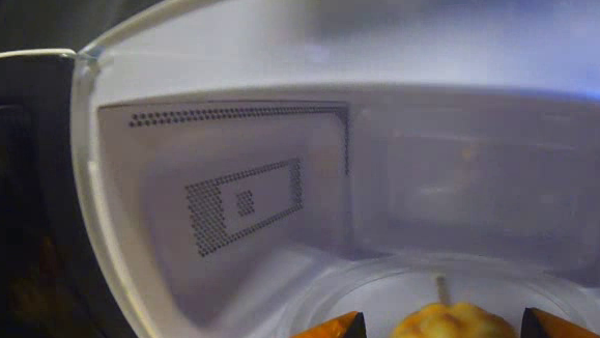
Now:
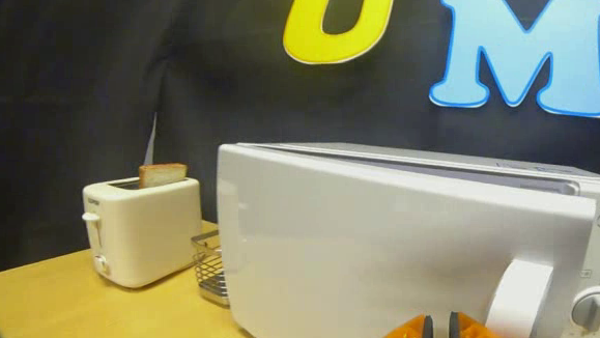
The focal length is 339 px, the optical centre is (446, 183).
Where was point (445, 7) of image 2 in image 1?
out of view
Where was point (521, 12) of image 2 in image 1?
out of view
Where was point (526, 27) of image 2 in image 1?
out of view
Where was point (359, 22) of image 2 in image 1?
out of view
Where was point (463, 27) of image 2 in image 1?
out of view
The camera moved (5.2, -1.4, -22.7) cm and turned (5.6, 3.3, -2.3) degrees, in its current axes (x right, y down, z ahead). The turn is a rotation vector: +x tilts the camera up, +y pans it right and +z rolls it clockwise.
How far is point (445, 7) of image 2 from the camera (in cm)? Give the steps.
In image 1: out of view, so can't triangulate
Depth by eye: about 57.8 cm
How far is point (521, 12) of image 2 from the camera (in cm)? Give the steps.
In image 1: out of view, so can't triangulate
Depth by eye: about 55.0 cm
